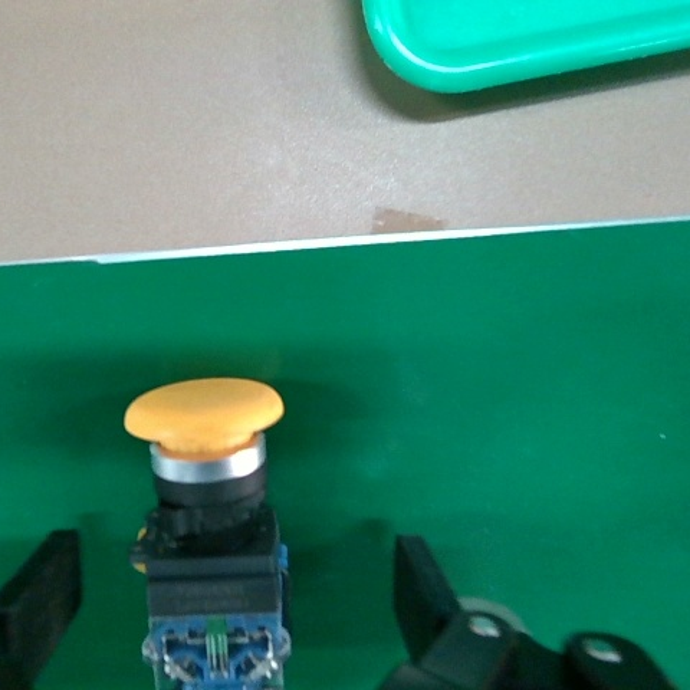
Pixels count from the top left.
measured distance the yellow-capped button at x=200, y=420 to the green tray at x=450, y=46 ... 0.172m
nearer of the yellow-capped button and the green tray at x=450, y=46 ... the yellow-capped button
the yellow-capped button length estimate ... 0.038m
